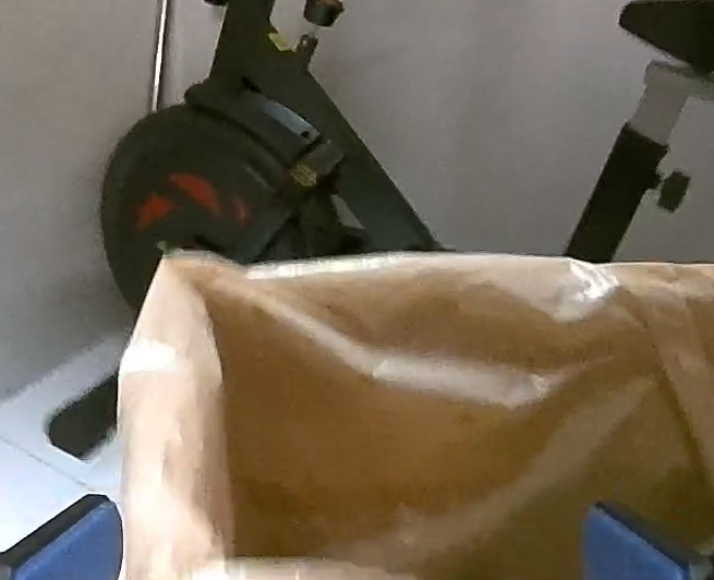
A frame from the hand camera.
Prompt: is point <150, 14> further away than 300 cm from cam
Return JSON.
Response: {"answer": false}

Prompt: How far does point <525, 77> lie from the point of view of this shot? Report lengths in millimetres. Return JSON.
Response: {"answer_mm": 1223}

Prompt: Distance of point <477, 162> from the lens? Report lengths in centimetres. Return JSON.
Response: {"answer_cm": 131.5}

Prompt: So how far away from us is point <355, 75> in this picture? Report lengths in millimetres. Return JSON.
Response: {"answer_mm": 1363}

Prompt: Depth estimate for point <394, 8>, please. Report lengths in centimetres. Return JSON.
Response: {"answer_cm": 128.8}

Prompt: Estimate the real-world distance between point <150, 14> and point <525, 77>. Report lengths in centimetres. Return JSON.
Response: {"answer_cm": 68.7}

